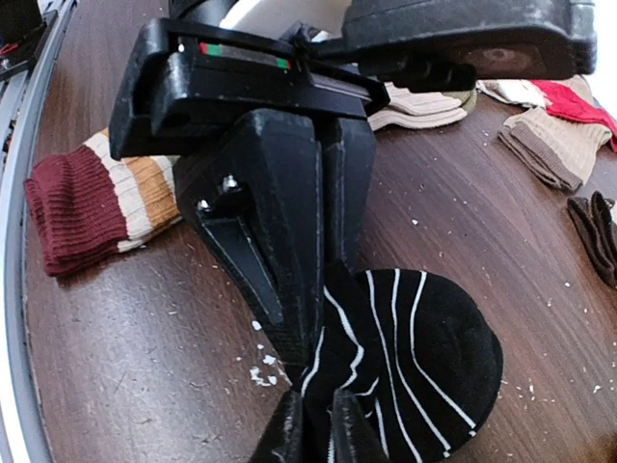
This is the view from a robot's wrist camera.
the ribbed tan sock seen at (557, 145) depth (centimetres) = 22.4
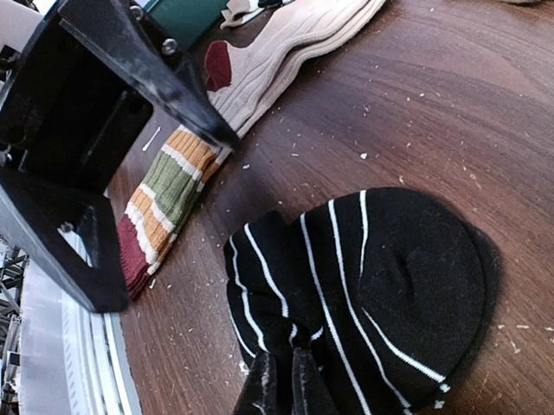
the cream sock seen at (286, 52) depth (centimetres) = 16.8
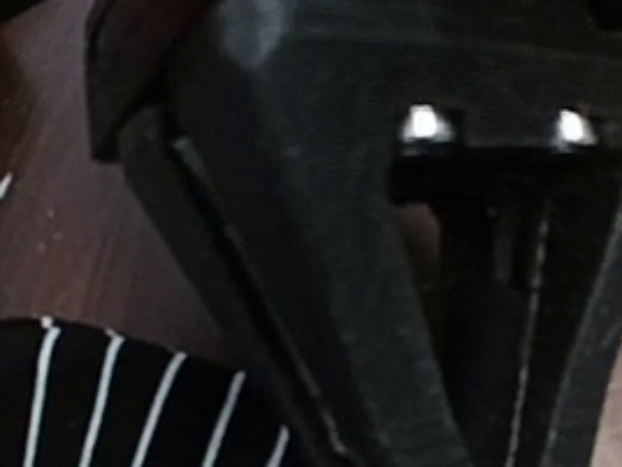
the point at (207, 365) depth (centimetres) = 13.4
